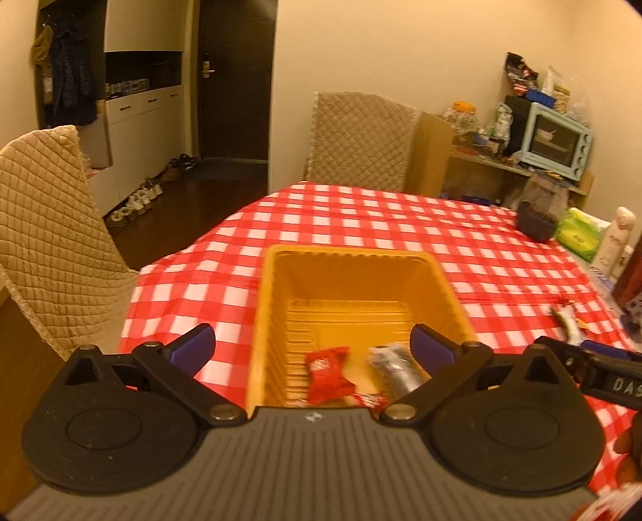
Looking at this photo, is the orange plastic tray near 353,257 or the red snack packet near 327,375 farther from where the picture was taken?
orange plastic tray
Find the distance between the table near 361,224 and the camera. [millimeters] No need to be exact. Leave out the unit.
556
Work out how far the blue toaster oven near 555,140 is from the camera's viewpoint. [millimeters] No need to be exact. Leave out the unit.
1009
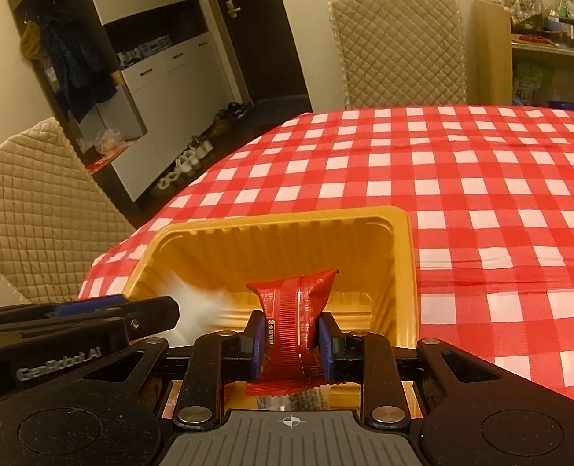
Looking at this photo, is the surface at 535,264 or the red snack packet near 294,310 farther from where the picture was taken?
surface at 535,264
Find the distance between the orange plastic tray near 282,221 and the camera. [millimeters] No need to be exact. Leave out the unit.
247
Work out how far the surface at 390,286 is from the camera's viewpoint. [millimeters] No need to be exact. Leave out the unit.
194
